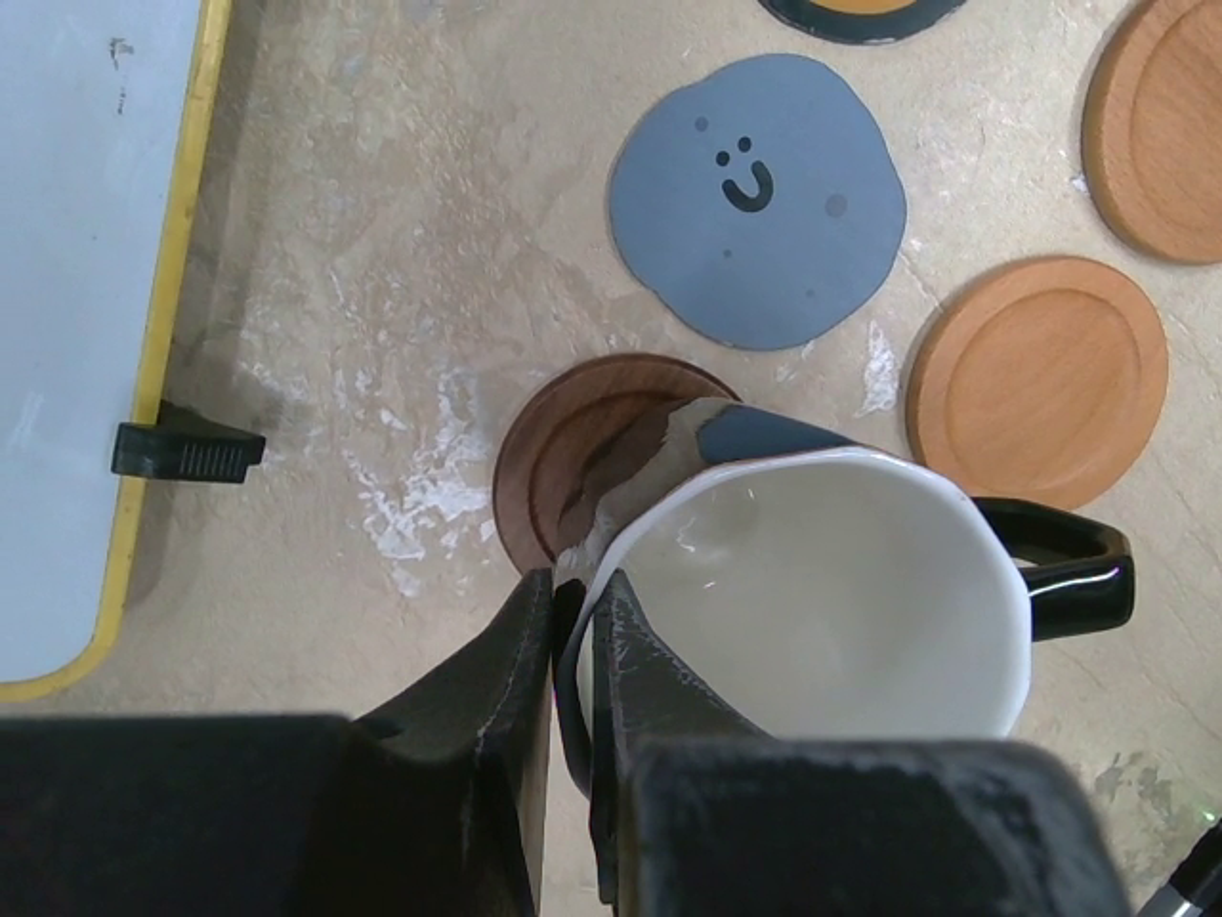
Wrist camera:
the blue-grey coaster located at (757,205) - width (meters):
0.08
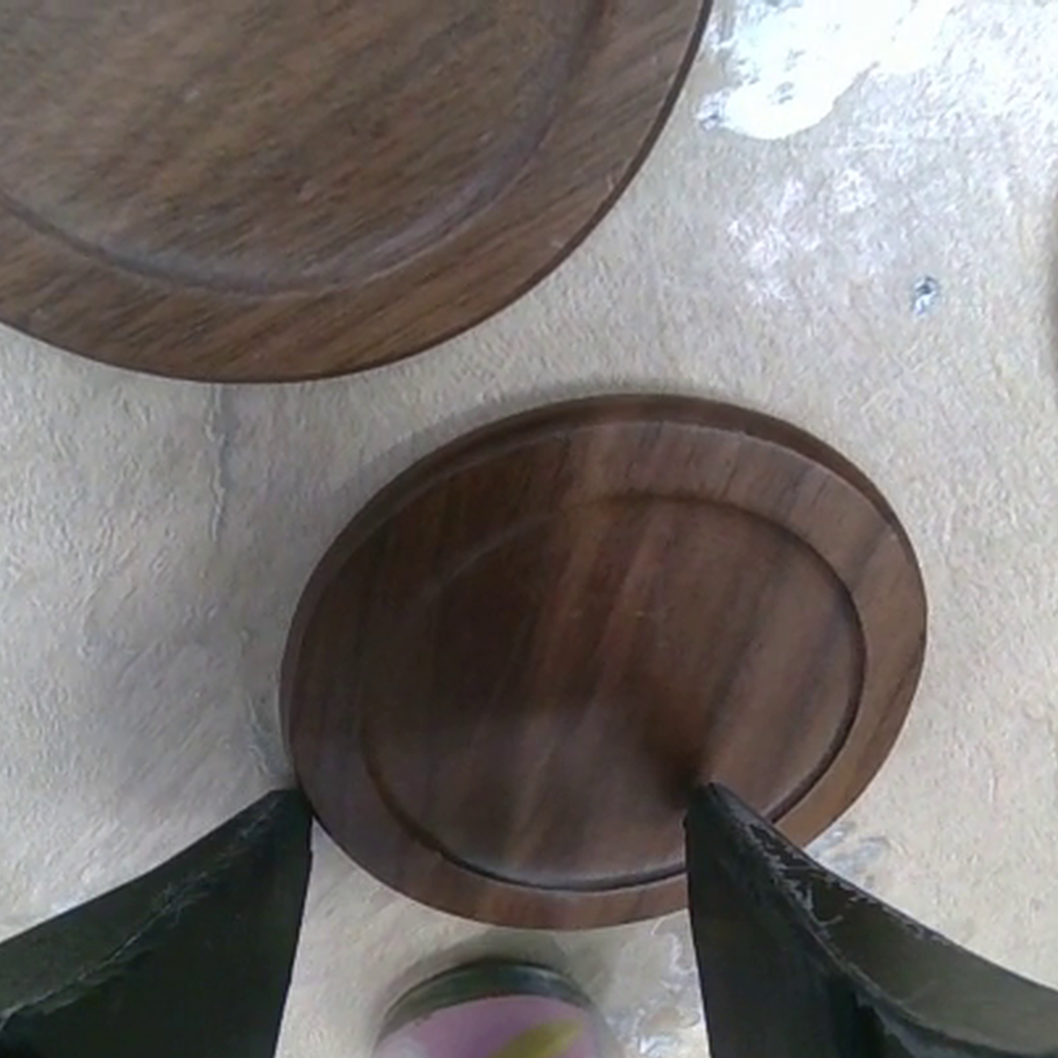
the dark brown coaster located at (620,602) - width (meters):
0.09
